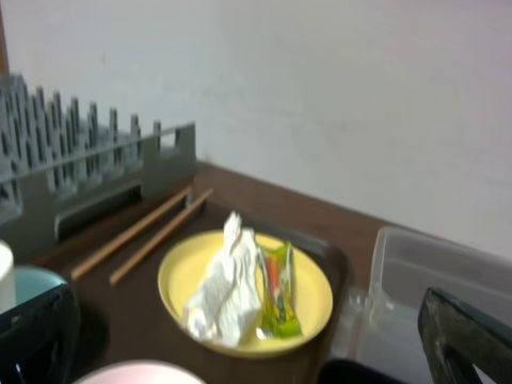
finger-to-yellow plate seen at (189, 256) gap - 0.33 m
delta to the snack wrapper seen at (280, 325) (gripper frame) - Right: 0.03 m, then down: 0.19 m, then forward: 0.18 m
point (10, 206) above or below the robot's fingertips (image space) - Above
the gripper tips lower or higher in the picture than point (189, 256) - Lower
